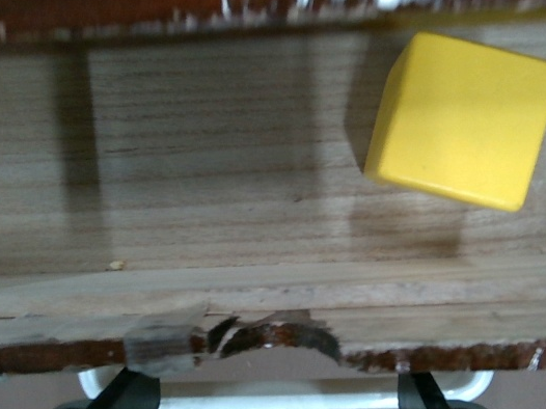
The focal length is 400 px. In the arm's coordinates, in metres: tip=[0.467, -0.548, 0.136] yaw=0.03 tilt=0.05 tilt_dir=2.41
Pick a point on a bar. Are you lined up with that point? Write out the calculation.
Bar: at (282, 396)
Going straight down, the gripper lands at: (285, 349)
Offset right in the image ≈ -0.002 m
Offset up in the image ≈ -0.019 m
Image right, in the arm's axes = (cos(yaw), sin(yaw)) = (cos(0.03), sin(0.03)) = (1.000, 0.030)
Image up, in the arm's axes = (-sin(yaw), cos(yaw)) = (-0.030, 1.000)
Move = offset right * image right + offset up * image up = -0.002 * (1.000, 0.030) + (-0.019) * (-0.030, 1.000) = (-0.001, -0.019) m
Goal = tip + move = (0.467, -0.548) + (-0.001, -0.019) = (0.466, -0.567) m
Distance to move = sqrt((-0.001)^2 + (-0.019)^2) = 0.019 m
Lined up (within 0.02 m)? 0.019 < 0.02, so yes
